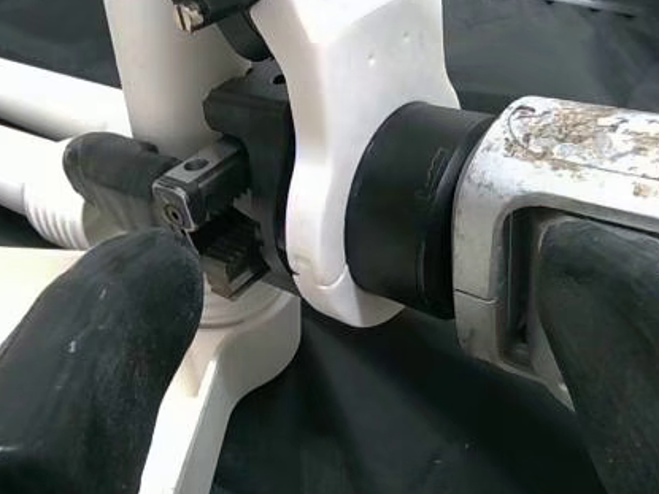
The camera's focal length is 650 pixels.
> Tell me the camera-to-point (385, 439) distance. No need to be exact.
20 centimetres
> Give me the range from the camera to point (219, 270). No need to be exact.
15 centimetres
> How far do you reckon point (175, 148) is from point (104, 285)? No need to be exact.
10 centimetres
